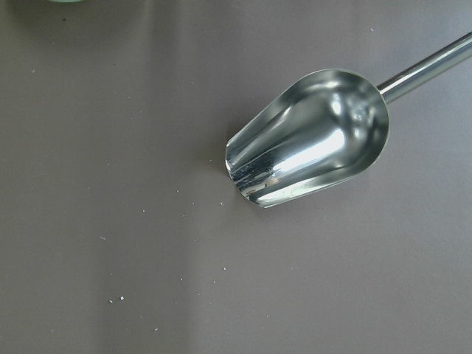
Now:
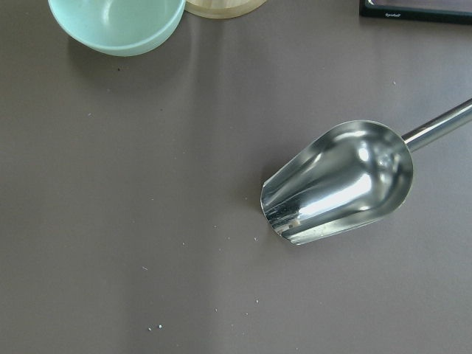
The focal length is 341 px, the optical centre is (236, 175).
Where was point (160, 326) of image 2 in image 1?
[122, 297]
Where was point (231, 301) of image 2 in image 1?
[198, 269]
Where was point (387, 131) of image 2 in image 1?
[362, 81]
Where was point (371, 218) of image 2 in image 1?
[344, 177]
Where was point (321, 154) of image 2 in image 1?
[291, 108]
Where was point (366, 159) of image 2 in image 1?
[339, 113]
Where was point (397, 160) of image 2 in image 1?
[372, 113]
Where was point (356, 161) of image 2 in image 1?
[328, 114]
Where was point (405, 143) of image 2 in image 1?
[380, 94]
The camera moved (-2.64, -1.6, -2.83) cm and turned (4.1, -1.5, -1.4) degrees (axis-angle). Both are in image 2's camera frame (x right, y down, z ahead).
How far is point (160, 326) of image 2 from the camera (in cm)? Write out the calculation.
Match in image 1: (122, 297)
Lens distortion: small
With the camera's turn undone = (122, 297) rotated by (-4.1, 1.5, 1.4) degrees = (125, 321)
Parallax in x = 125 - 160 = -35 px
Pixels from centre = 125 - 236 = -111 px
Depth = (focal length × move right - pixels from centre × move ahead) / parallax = (341 × (-2.64) - (-111) × (-2.83)) / (-35) = (-900.24 - 314.13) / (-35) = -1214.37 / (-35) = 34.7 cm
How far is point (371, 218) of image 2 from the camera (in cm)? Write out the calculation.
Match in image 1: (344, 177)
Lens distortion: small
With the camera's turn undone = (344, 177) rotated by (-4.1, 1.5, 1.4) degrees = (354, 204)
Parallax in x = 354 - 371 = -17 px
Pixels from centre = 354 - 236 = 118 px
Depth = (focal length × move right - pixels from centre × move ahead) / parallax = (341 × (-2.64) - 118 × (-2.83)) / (-17) = (-900.24 - (-333.94)) / (-17) = -566.3 / (-17) = 33.3 cm
